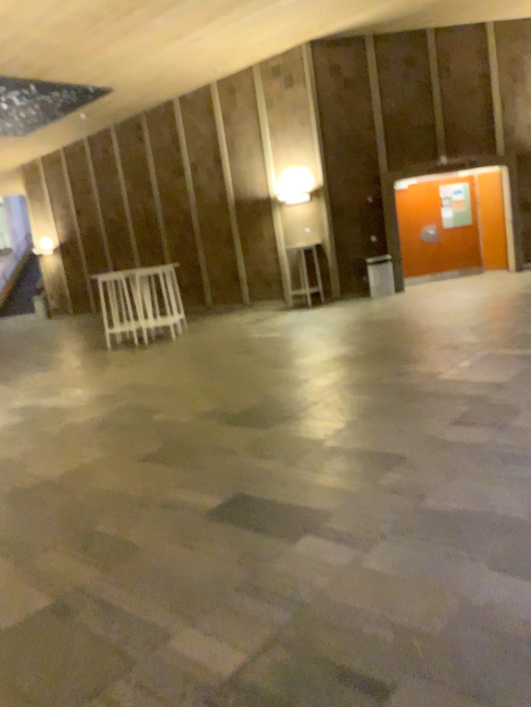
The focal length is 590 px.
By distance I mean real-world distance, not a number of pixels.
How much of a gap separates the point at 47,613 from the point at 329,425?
2.22m

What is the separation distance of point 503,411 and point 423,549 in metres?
1.71

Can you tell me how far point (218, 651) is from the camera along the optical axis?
1857 millimetres

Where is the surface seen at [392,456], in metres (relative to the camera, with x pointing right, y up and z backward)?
(0.71, -0.61, -3.29)

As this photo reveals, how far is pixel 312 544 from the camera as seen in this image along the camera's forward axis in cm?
246

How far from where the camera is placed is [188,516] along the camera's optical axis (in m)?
2.90

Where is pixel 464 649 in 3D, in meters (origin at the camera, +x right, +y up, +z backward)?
(0.58, -0.87, -1.71)

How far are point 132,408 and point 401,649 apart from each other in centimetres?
354

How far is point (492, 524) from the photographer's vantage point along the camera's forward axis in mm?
2410

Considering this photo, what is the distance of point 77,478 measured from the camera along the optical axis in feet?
12.1

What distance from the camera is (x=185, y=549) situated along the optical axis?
2.58 metres

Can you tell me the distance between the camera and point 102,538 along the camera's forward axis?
2816 millimetres

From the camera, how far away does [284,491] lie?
9.90 ft

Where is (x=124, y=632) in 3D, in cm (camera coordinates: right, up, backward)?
(-48, -99, -204)

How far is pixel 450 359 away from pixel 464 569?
3.07m

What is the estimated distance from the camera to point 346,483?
9.91ft

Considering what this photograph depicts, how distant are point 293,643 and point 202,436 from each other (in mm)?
2364

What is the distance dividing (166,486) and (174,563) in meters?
0.88
